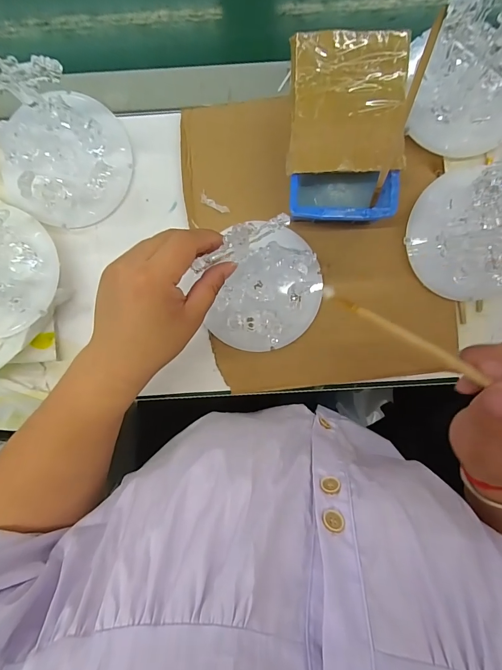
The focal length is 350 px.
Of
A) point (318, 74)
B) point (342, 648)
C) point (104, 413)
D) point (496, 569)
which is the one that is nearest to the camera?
point (342, 648)

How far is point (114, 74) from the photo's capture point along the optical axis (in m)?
0.355

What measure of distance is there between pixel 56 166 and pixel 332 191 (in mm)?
272

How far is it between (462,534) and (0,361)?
401 millimetres

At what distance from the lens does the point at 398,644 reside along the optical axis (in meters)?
0.172

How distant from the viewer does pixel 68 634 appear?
0.168 metres

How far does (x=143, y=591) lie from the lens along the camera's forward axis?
0.583 ft

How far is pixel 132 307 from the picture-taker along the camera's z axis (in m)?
0.233

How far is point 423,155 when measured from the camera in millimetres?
363

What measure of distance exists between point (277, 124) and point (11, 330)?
334 millimetres

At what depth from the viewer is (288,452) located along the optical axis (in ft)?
0.868

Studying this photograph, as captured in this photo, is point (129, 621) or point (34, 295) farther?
point (34, 295)

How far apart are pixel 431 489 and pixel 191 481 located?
163 millimetres

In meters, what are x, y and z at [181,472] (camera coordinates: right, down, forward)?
(-0.048, 0.094, 0.242)

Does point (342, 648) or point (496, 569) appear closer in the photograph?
point (342, 648)

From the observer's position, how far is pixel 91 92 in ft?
1.177

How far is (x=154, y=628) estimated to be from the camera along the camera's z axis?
0.541ft

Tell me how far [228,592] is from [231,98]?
1.352ft

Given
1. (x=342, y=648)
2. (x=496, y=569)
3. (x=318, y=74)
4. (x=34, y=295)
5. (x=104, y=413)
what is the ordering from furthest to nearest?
(x=34, y=295) > (x=318, y=74) > (x=104, y=413) > (x=496, y=569) > (x=342, y=648)

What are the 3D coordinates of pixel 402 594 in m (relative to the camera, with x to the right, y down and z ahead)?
(0.080, 0.137, 0.187)

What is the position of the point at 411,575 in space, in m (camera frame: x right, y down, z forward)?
(0.087, 0.131, 0.193)

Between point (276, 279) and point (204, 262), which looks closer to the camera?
point (204, 262)

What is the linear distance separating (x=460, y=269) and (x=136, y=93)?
37.7 centimetres
